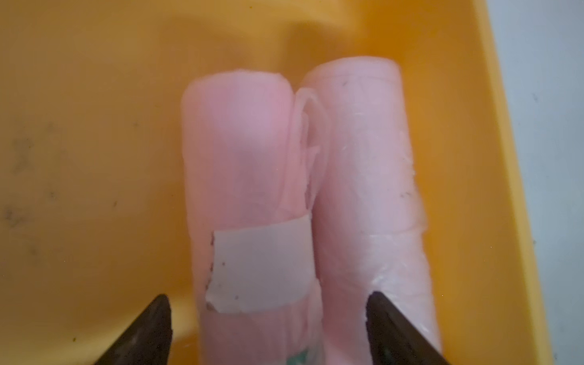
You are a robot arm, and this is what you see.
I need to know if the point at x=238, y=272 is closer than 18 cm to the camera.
yes

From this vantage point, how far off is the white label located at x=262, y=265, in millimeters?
87 mm

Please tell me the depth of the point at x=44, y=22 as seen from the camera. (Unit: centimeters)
10.2 cm

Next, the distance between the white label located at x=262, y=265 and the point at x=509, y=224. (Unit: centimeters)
9.3 cm

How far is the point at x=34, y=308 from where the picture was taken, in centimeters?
10.0 cm

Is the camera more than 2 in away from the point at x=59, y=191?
yes

